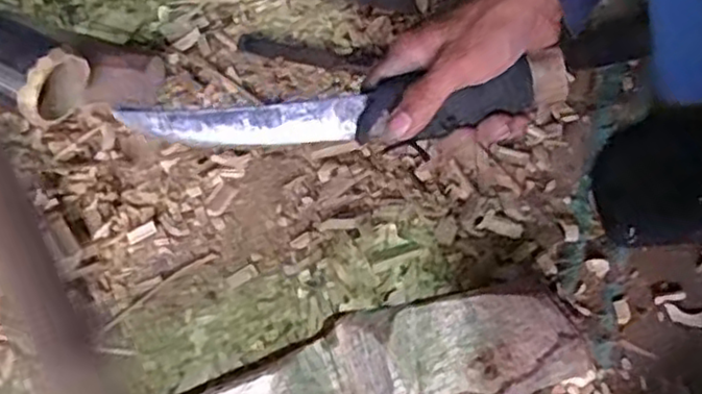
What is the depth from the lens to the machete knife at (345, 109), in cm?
48.5
